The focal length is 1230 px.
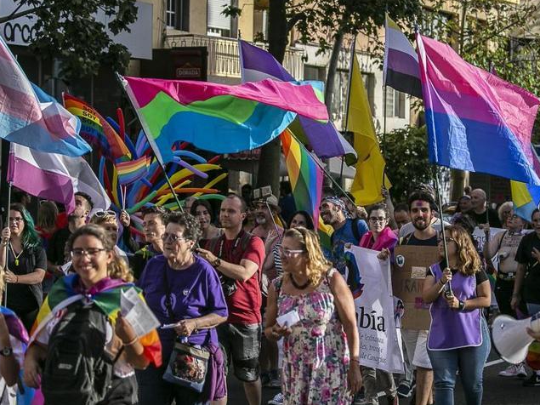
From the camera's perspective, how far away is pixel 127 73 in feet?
78.9

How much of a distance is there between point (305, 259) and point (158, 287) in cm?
91

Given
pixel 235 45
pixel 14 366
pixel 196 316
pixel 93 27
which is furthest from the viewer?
pixel 235 45

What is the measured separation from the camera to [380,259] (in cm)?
982

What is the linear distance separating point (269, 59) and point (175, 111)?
3.03 m

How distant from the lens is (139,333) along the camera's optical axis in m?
5.76

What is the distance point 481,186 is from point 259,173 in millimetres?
23380

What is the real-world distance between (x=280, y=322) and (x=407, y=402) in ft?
12.1

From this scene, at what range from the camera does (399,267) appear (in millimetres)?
9817

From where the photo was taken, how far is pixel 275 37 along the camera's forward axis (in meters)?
20.2

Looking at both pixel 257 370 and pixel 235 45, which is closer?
pixel 257 370

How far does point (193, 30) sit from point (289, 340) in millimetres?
20354

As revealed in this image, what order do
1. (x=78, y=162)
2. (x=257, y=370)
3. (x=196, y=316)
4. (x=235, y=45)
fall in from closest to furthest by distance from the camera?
(x=196, y=316)
(x=257, y=370)
(x=78, y=162)
(x=235, y=45)

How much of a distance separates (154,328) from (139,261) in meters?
3.64

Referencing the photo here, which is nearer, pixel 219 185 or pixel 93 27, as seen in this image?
pixel 93 27

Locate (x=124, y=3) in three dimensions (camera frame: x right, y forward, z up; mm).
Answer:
(-1863, 15828, 2546)

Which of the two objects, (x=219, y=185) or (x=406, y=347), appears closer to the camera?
(x=406, y=347)

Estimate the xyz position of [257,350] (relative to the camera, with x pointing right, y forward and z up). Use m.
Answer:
(-0.10, 9.29, -1.12)

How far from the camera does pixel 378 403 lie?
10.1 m

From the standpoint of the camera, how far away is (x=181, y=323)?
7.31 m

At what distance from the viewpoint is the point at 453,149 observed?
939cm

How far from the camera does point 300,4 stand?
2256 centimetres

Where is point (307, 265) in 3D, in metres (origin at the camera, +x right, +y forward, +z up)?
(0.22, 7.31, -0.37)
